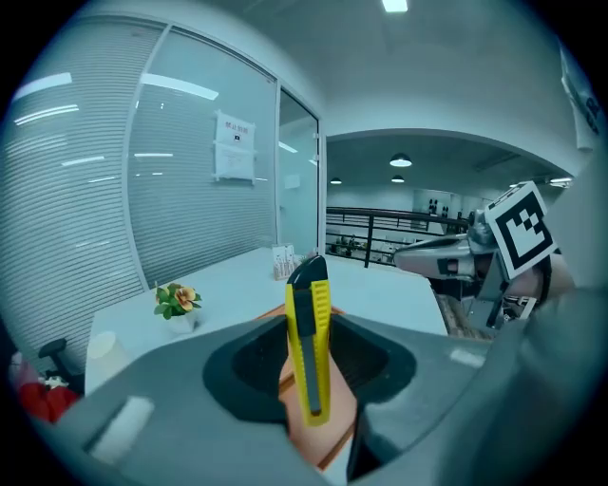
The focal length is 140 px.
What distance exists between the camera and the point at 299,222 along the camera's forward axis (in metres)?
2.236

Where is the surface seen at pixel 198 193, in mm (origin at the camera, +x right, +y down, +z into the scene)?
(-635, -311, 702)

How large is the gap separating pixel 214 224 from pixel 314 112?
6.330 ft

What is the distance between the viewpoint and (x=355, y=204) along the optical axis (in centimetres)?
605.2

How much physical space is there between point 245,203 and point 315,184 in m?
1.251

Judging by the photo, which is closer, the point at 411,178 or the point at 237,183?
the point at 237,183

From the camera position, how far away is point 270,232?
50.31 inches

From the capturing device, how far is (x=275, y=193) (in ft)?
4.076

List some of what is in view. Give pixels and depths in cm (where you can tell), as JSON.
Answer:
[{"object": "white sheet", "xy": [235, 145], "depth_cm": 81.2}, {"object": "glass wall", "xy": [191, 210]}]

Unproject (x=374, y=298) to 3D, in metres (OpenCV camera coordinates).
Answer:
(0.226, 0.174, 0.429)

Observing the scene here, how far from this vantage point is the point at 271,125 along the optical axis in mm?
1025

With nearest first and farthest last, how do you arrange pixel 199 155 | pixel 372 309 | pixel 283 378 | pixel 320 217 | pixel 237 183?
pixel 283 378 < pixel 372 309 < pixel 199 155 < pixel 237 183 < pixel 320 217

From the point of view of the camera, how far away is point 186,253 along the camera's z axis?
0.701 metres

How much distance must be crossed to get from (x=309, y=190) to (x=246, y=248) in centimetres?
136.3

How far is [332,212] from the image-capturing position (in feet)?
7.536

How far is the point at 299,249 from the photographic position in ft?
7.752

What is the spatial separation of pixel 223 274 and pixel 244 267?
11.0cm

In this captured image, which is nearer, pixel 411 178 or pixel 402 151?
pixel 402 151
